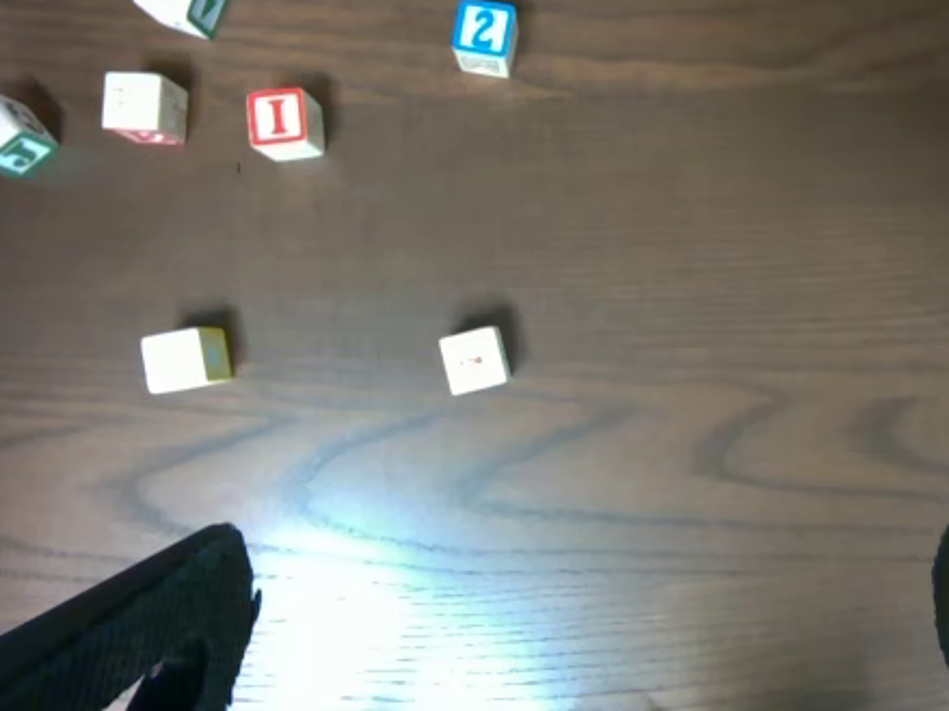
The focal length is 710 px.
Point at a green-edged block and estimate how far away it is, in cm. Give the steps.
Pixel: (29, 150)
Edges: (2, 172), (43, 136)
Size in pixels = sqrt((43 - 2)^2 + (172 - 136)^2) = 55 px
Physical size ≈ 3.0 cm
Depth = focal length * physical size / size in pixels = 710 * 3.0 / 55 = 38.7 cm
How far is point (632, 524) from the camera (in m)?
0.398
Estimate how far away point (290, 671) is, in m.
0.393
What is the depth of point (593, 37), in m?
0.407
